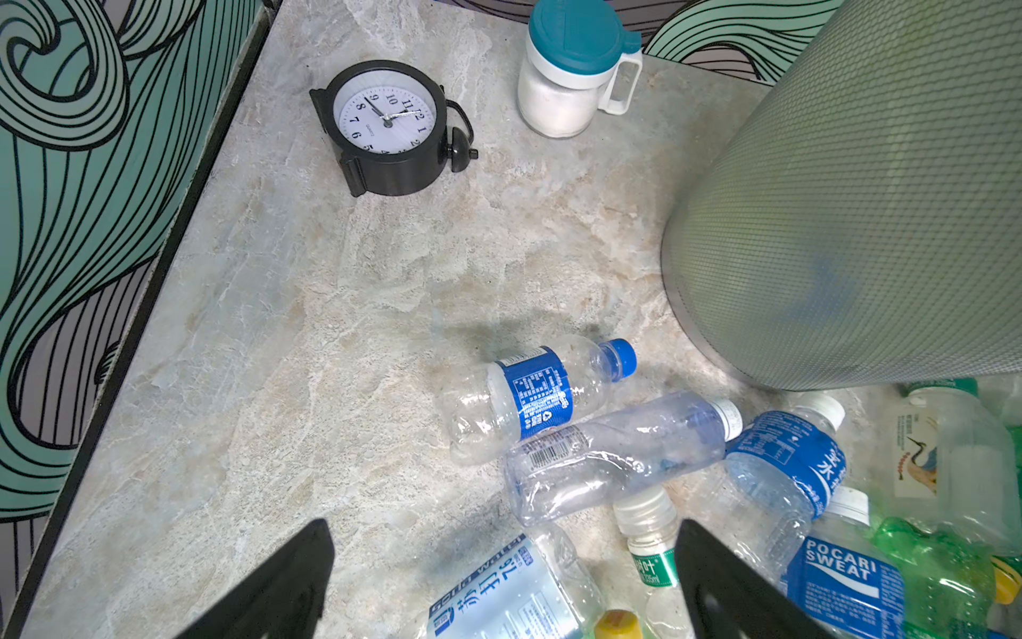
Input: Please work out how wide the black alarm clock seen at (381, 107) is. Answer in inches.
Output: Approximately 4.3 inches.
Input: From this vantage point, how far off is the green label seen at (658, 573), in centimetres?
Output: Approximately 23.8 centimetres.
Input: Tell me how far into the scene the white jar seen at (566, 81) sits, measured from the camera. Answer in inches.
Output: Approximately 12.2 inches.
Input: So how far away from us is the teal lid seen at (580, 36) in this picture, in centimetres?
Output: Approximately 30.3 centimetres.
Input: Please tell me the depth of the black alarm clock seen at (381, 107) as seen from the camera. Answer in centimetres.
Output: Approximately 31.9 centimetres.
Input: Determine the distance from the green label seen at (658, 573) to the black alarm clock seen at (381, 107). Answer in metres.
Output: Approximately 0.404 metres.
